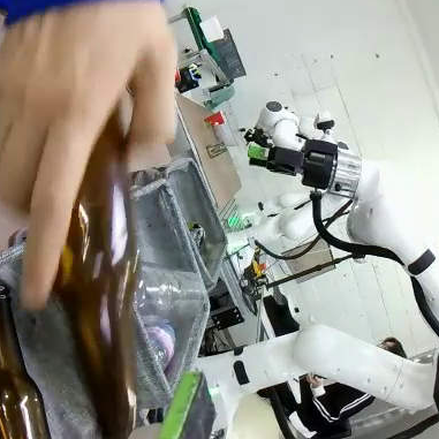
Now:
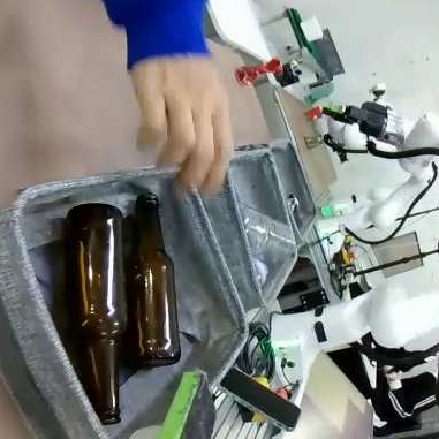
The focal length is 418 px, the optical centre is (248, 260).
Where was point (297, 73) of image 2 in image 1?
[197, 77]
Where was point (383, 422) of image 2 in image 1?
[312, 432]
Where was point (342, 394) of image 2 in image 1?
[272, 430]
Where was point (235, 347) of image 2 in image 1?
out of view
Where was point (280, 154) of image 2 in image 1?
[180, 176]
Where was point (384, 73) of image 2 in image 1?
[287, 73]
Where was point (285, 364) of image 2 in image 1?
hidden
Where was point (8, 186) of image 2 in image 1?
out of view
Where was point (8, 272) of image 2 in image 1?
out of view
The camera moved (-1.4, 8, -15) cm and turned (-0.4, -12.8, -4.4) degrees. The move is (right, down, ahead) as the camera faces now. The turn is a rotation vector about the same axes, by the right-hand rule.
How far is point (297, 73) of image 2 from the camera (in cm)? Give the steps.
Same point in image 1: (197, 77)
Lens distortion: too large to triangulate
Depth by eye ≈ 199.1 cm
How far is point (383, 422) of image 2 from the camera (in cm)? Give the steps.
Same point in image 1: (312, 432)
Lens distortion: too large to triangulate
Depth by eye ≈ 268.3 cm
